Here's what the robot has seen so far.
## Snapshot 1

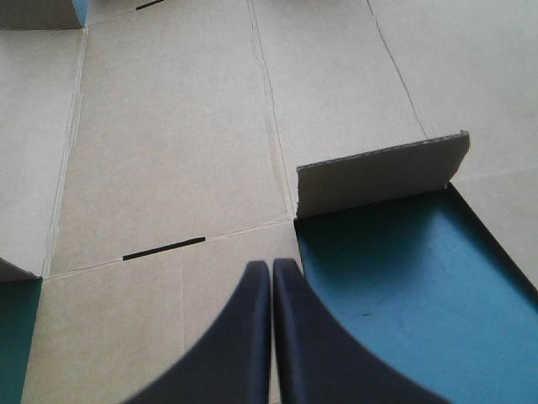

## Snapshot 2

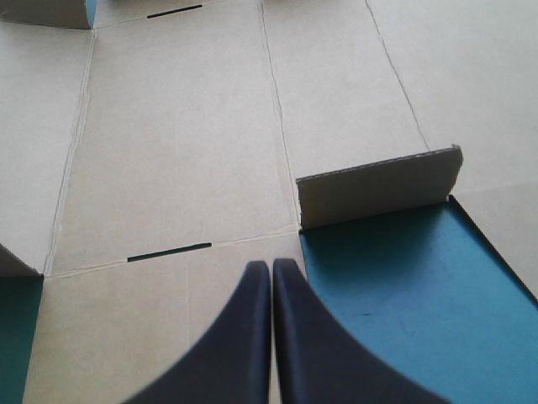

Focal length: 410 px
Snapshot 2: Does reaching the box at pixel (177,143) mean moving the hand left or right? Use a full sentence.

To reach the box at pixel (177,143), the hand has to go left.

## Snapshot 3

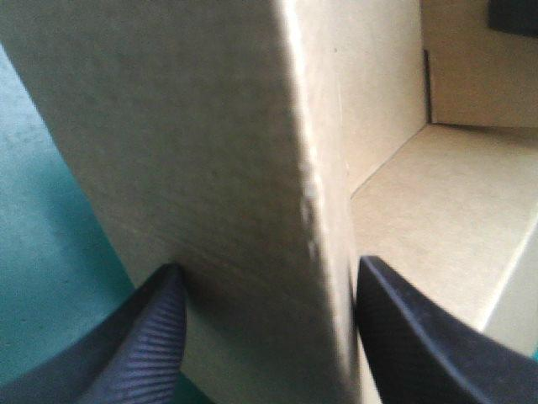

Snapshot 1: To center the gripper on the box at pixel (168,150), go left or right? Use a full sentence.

To center on the box at pixel (168,150), the arm must translate left.

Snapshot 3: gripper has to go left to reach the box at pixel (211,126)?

Yes.

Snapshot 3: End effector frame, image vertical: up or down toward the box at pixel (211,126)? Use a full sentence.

In the wrist camera frame, the gripper points at the box at pixel (211,126) by going up.

